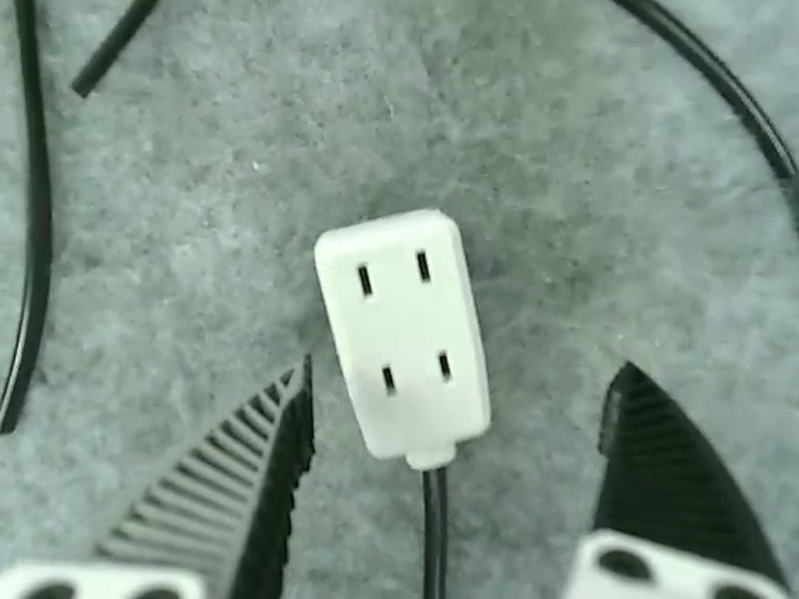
Would you mind estimating how wide the white plastic outlet block is (cm)? No need to be exact.
Answer:
~3 cm
Guess the length of the white plastic outlet block. [cm] No need to be exact.
Answer:
~5 cm
Depth estimate for the white plastic outlet block, please. [cm] No need to be exact.
Answer:
~12 cm
